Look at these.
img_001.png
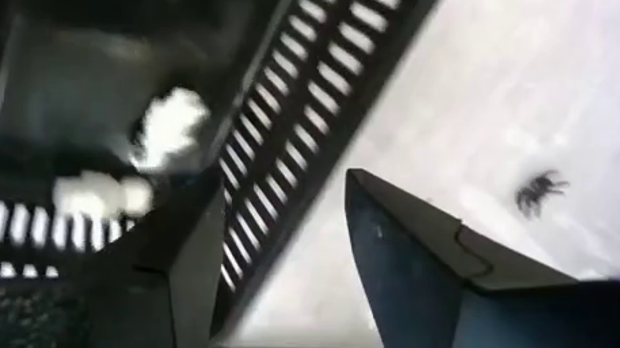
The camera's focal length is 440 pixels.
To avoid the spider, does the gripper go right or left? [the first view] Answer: Left.
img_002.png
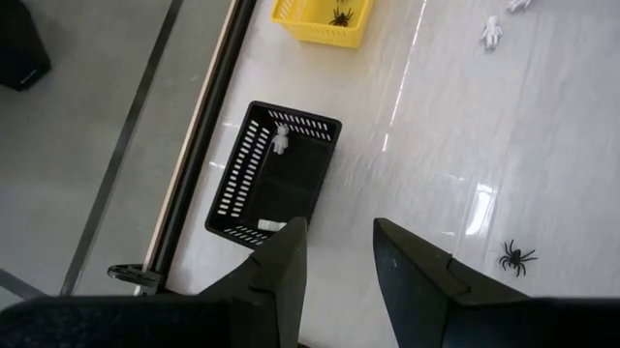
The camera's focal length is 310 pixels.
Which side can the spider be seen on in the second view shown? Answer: Right.
